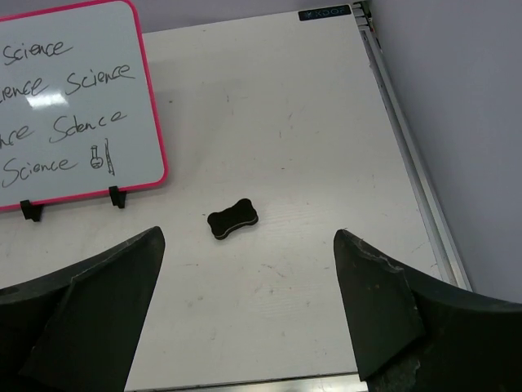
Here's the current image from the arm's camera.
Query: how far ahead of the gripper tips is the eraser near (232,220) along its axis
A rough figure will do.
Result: Around 0.19 meters
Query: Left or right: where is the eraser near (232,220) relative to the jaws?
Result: Left
